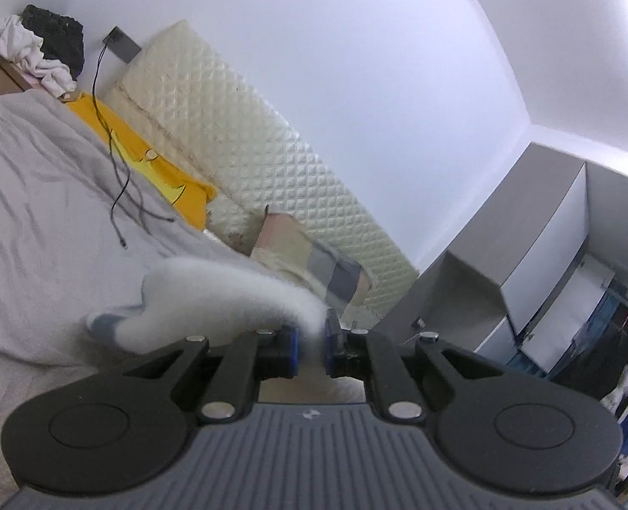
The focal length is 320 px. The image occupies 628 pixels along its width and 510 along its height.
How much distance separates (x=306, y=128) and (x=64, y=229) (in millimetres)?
1158

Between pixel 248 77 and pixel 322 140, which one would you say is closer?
pixel 248 77

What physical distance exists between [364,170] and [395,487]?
161.4 cm

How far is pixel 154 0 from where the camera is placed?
0.877 m

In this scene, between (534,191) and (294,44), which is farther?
(534,191)

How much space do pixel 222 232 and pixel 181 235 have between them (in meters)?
0.519

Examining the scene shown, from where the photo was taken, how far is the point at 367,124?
1.469 meters

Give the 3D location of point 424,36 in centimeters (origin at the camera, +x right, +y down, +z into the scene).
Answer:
(60.8, -118.7, 136.2)

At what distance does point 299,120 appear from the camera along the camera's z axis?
1340 millimetres

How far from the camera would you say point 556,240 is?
164.0 centimetres

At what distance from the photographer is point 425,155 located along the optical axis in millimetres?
1676

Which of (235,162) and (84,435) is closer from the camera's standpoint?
(84,435)

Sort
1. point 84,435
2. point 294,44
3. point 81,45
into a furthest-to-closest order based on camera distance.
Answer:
1. point 294,44
2. point 81,45
3. point 84,435

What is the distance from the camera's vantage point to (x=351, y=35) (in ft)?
4.101

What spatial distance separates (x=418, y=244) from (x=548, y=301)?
1354 mm

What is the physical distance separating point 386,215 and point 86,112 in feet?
4.967

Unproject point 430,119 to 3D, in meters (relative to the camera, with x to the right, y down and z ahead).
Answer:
(0.659, -0.754, 1.590)

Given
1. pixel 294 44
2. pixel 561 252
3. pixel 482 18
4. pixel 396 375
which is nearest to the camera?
pixel 396 375

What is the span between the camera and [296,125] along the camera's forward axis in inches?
52.97

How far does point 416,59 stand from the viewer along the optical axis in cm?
140.9

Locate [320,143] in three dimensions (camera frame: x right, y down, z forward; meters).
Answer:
(0.032, -0.519, 1.420)

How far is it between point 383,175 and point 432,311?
1.072 meters

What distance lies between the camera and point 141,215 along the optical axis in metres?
0.706
